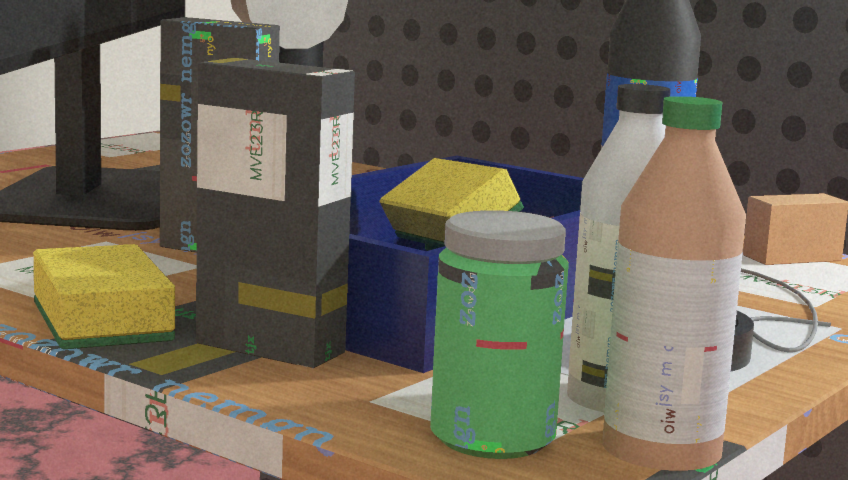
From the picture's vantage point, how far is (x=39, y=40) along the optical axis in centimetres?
113.7

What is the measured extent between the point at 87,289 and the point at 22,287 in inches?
6.17

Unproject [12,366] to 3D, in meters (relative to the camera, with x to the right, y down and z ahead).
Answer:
(-0.266, 0.082, 0.925)

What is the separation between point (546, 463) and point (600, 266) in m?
0.127

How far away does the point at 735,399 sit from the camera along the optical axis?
0.871m

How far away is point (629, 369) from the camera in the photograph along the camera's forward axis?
755 mm

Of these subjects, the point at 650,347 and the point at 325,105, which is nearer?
the point at 650,347

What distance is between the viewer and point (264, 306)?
898 millimetres

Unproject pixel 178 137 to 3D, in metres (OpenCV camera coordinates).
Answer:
(-0.196, -0.082, 1.144)

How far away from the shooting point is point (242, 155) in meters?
0.884

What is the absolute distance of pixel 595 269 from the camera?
32.44 inches

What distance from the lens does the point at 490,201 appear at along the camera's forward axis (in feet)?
3.373

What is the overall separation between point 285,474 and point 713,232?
26.8cm

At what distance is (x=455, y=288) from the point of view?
29.30 inches

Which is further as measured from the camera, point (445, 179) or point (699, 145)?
point (445, 179)

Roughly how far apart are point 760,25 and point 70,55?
682mm

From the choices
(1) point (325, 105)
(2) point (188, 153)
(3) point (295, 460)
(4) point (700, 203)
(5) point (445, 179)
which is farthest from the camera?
(2) point (188, 153)

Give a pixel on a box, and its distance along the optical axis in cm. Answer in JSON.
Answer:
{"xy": [795, 228], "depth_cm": 120.8}
